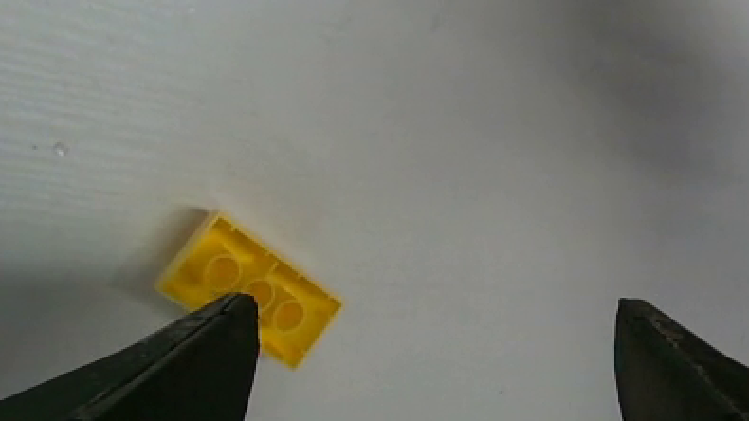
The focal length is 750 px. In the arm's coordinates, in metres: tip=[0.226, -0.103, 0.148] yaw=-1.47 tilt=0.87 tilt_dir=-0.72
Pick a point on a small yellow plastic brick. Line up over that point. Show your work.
Small yellow plastic brick: at (222, 258)
Where the gripper would land: (177, 175)
Gap right in the picture ~ 0.005 m
Gap up in the picture ~ -0.026 m
Picture right, in the arm's axes = (cos(yaw), sin(yaw)) = (cos(-1.47), sin(-1.47)) = (0.101, -0.995)
Picture up, in the arm's axes = (-sin(yaw), cos(yaw)) = (0.995, 0.101)
Move = gap right * picture right + gap up * picture up = 0.005 * (0.101, -0.995) + (-0.026) * (0.995, 0.101) = (-0.025, -0.008) m
New position = tip + move = (0.226, -0.103) + (-0.025, -0.008) = (0.201, -0.111) m
Distance to move = sqrt((-0.025)**2 + (-0.008)**2) = 0.026 m
Lined up before moving (within 0.02 m)? 0.026 >= 0.02, so no
